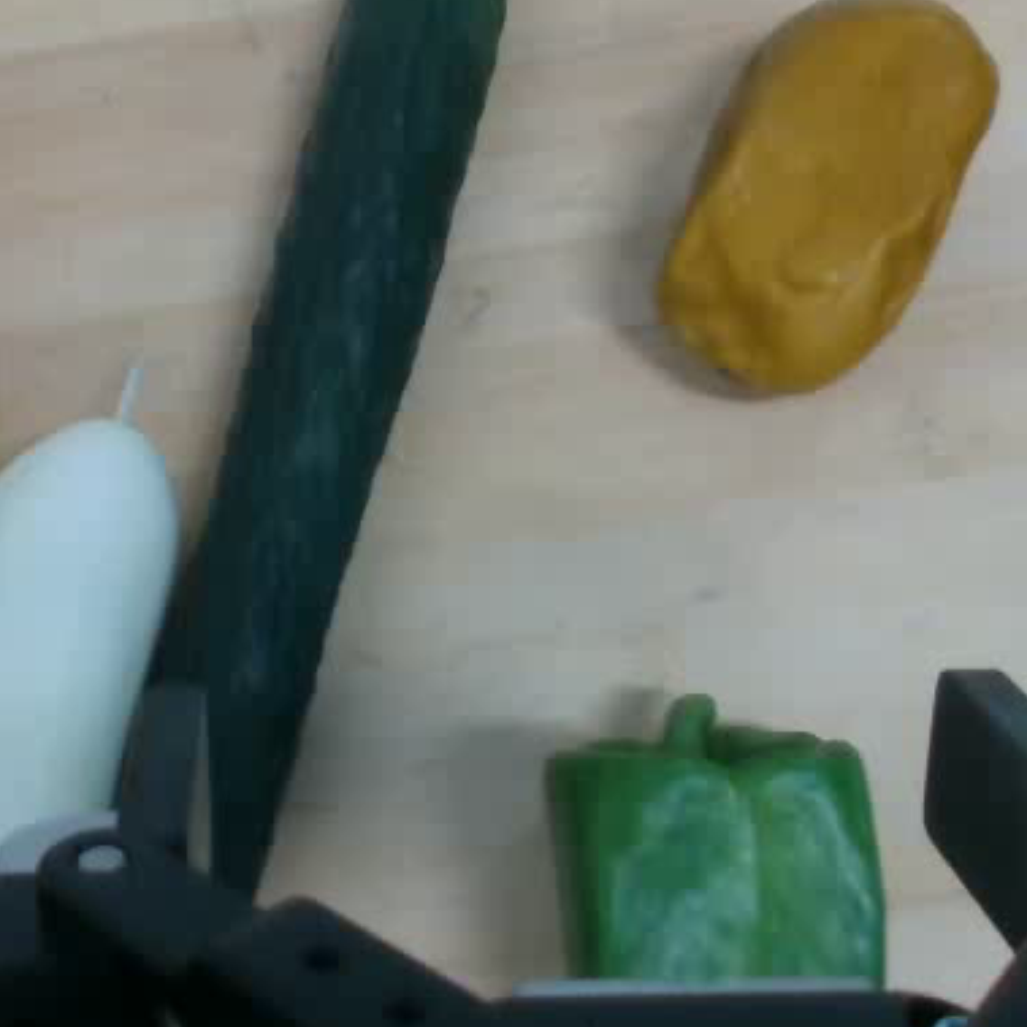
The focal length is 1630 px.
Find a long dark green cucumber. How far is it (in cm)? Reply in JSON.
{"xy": [337, 380], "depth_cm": 35.0}
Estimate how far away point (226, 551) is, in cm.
35.0
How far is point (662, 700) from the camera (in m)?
0.370
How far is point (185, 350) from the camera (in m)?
0.395
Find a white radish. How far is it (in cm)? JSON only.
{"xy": [12, 654], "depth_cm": 33.0}
